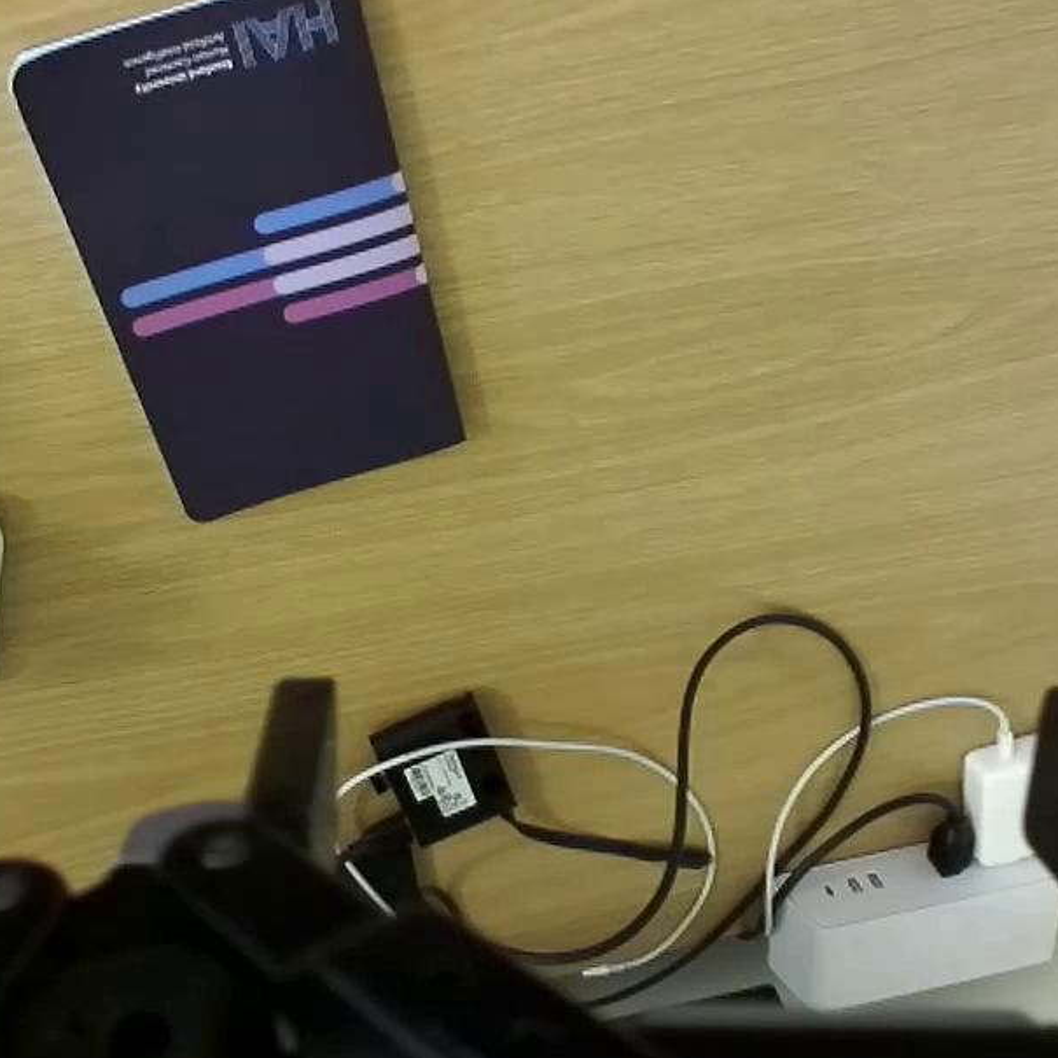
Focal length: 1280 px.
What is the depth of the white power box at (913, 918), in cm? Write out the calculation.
True span ~ 9.8 cm
Opposite edges: (899, 850), (929, 988)
Apparent span = sqrt((929 - 899)**2 + (988 - 850)**2) = 141 px
Depth = focal length * true span / apparent span = 1280 * 9.8 / 141 = 89.0 cm
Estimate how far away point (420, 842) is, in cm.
73.1
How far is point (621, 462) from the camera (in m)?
0.634
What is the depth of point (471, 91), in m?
0.517
